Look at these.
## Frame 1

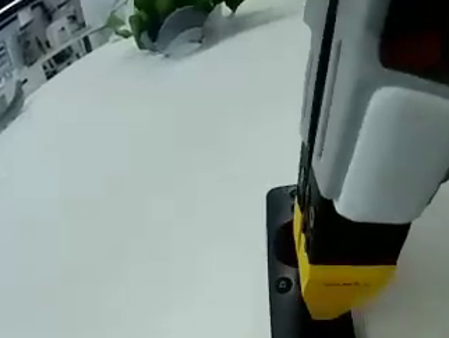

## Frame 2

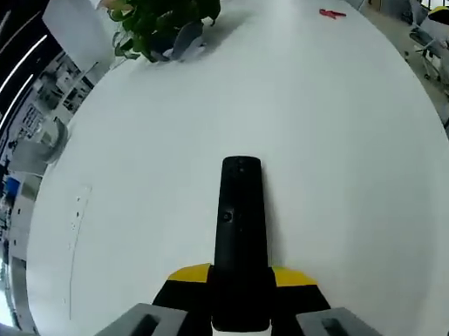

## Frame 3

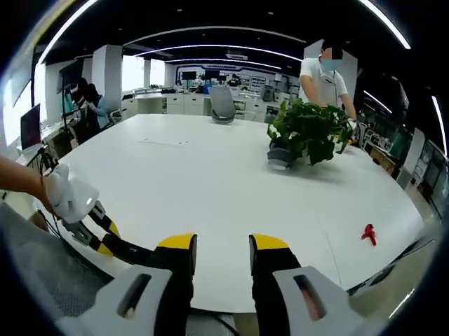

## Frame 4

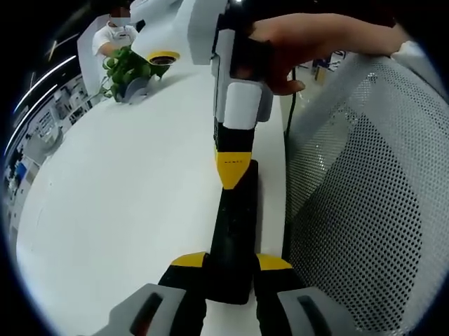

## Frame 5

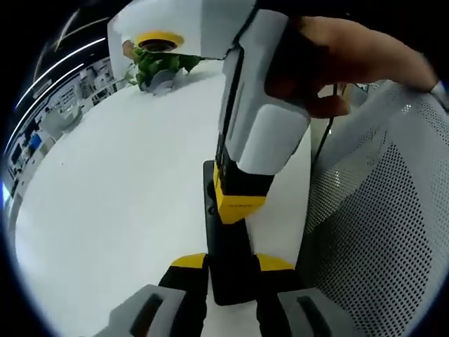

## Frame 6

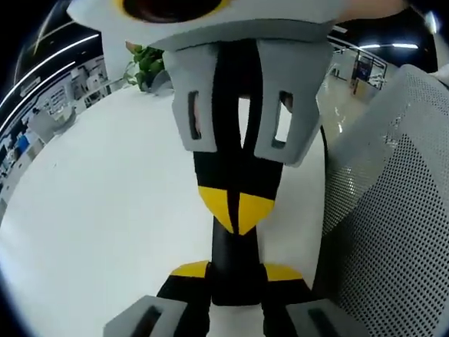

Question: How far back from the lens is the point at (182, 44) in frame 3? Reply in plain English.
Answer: The point at (182, 44) in frame 3 sits about 352 centimetres away.

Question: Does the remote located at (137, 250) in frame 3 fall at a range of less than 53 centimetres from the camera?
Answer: yes

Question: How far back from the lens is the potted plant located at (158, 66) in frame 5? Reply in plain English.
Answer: Estimated at 37 centimetres.

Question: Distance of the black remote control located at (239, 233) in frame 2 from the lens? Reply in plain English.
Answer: Roughly 12 centimetres from the viewpoint.

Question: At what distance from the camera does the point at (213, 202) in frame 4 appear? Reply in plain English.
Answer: It's 16 centimetres away.

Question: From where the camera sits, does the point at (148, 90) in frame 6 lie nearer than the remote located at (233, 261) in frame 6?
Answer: no

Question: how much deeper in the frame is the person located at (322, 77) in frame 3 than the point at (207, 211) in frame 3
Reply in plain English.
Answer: That's about 51 centimetres.

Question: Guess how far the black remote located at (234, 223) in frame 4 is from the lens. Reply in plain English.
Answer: It's about 12 centimetres away.

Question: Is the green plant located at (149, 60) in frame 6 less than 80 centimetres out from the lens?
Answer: yes

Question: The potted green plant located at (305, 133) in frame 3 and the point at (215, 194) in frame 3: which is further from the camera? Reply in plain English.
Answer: That's the potted green plant located at (305, 133) in frame 3.

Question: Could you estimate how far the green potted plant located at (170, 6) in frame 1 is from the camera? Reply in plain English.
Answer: Depth: 52 centimetres.

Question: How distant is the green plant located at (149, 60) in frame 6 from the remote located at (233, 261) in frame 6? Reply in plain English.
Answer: 65 centimetres

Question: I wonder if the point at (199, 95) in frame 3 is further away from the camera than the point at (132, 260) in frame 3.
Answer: yes

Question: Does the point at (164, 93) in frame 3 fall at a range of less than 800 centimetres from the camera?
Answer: yes

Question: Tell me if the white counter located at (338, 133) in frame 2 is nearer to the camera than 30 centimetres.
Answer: yes

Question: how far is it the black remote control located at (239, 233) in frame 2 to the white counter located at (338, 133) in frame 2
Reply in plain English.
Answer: approx 15 centimetres

